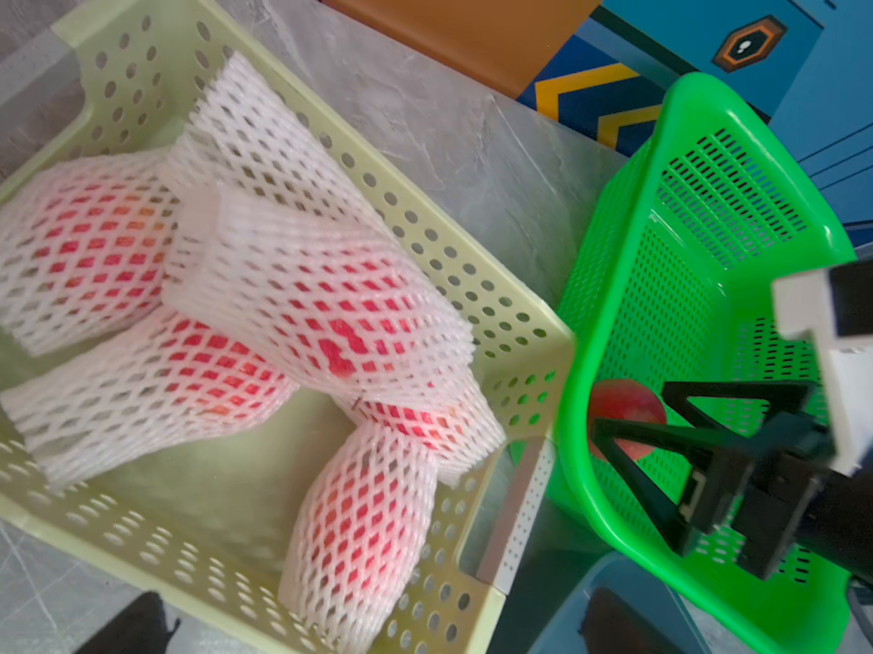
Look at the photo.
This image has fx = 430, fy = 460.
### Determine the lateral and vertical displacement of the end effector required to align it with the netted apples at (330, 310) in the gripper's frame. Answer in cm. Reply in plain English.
Move the gripper 1.8 centimeters to the left and 3.7 centimeters up.

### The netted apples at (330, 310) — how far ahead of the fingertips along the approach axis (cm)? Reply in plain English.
About 8.5 centimeters.

